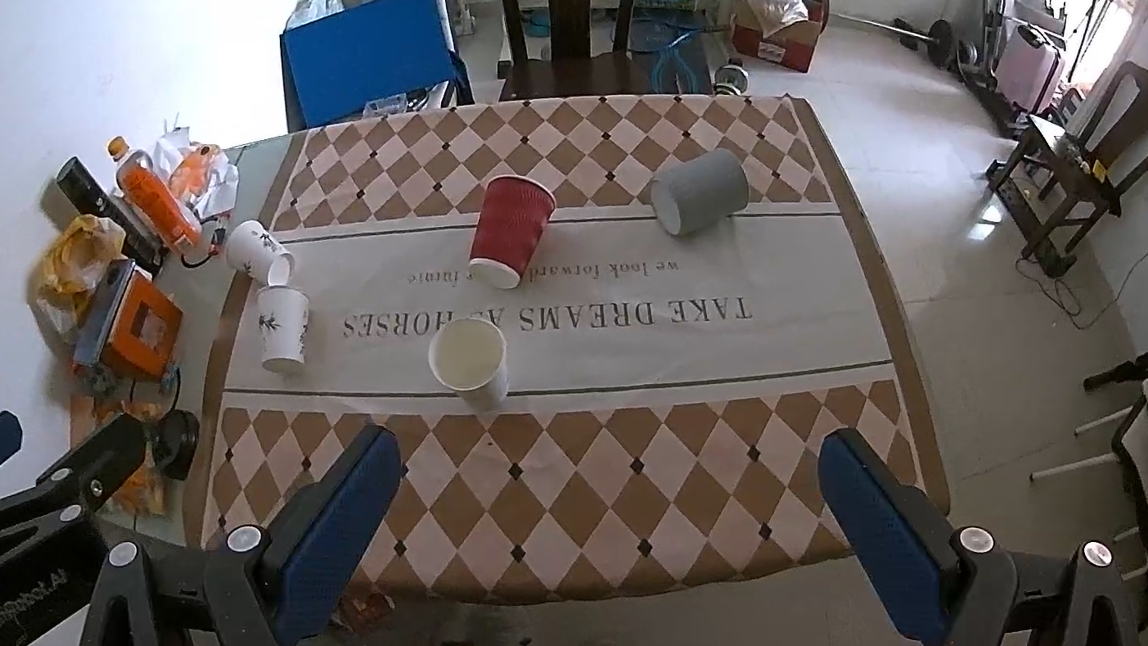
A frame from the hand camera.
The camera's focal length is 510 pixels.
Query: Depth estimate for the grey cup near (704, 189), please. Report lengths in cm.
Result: ~57.4 cm
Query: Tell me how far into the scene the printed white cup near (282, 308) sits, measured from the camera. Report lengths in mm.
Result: ~491 mm
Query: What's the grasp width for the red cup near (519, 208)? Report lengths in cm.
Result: ~7.4 cm
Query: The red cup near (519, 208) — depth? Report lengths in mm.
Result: ~556 mm
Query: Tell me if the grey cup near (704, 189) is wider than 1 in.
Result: yes
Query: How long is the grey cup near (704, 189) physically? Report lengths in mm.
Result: ~119 mm
